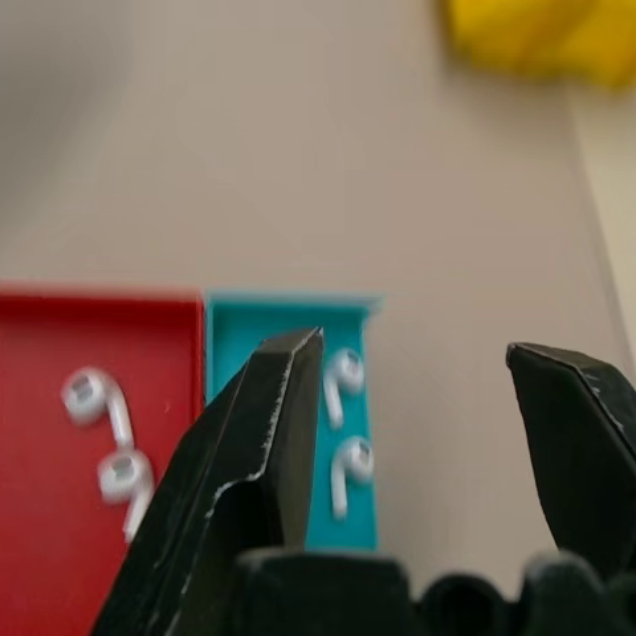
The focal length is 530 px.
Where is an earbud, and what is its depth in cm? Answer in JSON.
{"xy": [353, 463], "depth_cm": 20.5}
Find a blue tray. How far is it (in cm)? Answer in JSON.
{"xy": [232, 341], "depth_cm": 20.1}
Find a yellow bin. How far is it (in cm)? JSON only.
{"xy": [485, 32], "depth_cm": 28.3}
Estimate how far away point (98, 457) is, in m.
0.181
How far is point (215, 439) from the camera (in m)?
0.065
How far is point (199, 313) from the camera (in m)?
0.185
